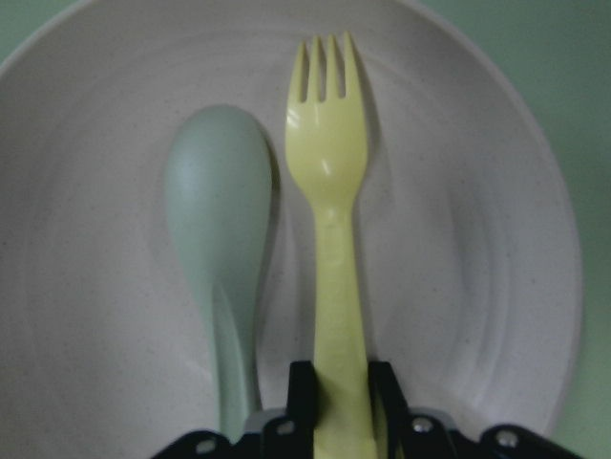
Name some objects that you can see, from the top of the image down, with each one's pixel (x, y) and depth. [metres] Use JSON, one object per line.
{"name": "light green spoon", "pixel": [218, 171], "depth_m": 0.145}
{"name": "white plate", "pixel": [468, 248], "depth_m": 0.155}

